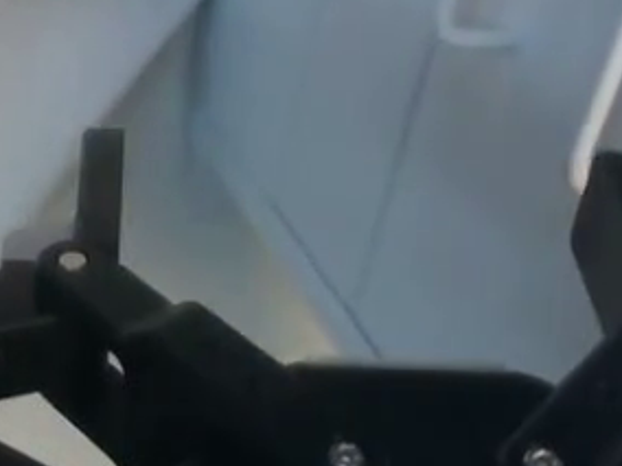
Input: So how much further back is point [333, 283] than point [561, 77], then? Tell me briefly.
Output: by 0.130 m
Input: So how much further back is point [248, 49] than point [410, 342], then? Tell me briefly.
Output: by 0.106 m
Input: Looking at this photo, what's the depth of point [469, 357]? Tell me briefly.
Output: 0.414 m.
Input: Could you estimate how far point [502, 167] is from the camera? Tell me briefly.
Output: 0.390 m.
